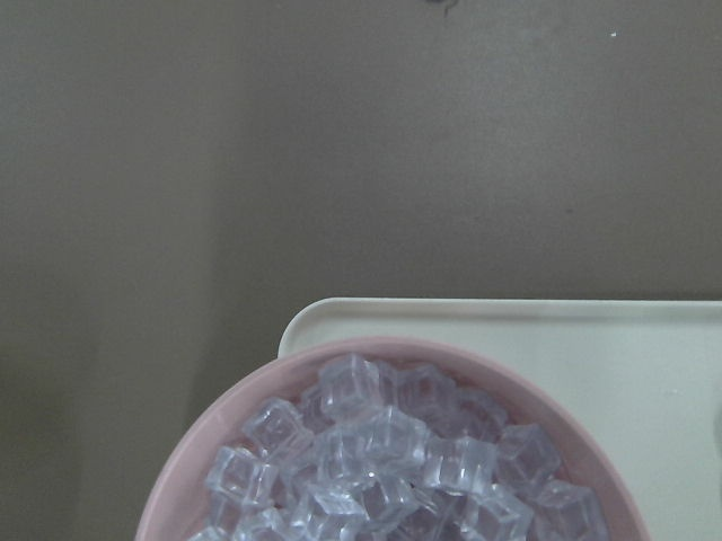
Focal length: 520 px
1. Say which is more distant from the camera: the spot at x=166, y=503 or the spot at x=273, y=335. Answer in a sentence.
In this photo, of the spot at x=166, y=503 and the spot at x=273, y=335, the more distant one is the spot at x=273, y=335.
2. What's the depth to the spot at x=484, y=103? (in inches) Answer in a sentence.
The distance from the camera to the spot at x=484, y=103 is 13.2 inches.
3. The spot at x=653, y=61 is how far from the camera? (in inches) Answer in a sentence.
The camera is separated from the spot at x=653, y=61 by 12.9 inches.
4. Tell me the distance between the camera and the spot at x=326, y=161. (in inches) Answer in a sentence.
The spot at x=326, y=161 lies at roughly 13.4 inches from the camera.
